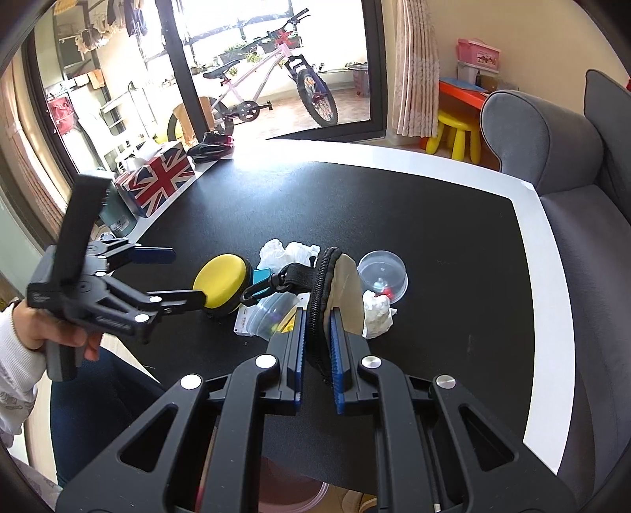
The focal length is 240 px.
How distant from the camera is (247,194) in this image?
409 mm

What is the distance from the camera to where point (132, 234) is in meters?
0.403

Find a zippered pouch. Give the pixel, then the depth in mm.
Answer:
[337,288], 130 mm

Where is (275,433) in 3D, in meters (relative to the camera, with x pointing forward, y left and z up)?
(0.173, 0.035, -0.158)

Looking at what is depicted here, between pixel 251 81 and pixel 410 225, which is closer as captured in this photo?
pixel 410 225

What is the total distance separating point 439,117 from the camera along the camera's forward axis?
1020 mm

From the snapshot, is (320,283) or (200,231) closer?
(320,283)

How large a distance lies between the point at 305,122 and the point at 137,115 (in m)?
2.228

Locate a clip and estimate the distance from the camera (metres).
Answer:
(276,282), 0.153 metres

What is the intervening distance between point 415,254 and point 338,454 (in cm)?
23.3

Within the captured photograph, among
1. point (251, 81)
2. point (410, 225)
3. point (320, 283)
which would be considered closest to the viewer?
point (320, 283)

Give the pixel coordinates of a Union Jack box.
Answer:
[163,177]

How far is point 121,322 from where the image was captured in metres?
0.120

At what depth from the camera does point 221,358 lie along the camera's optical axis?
8.88 inches

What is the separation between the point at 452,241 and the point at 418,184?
0.128 m

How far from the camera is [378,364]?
0.257ft

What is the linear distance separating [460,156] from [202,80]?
163.5 centimetres

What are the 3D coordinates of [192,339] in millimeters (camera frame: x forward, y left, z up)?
(243, 141, -97)

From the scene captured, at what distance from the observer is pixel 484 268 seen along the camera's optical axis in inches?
9.73

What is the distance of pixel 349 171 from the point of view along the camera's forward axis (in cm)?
41.2
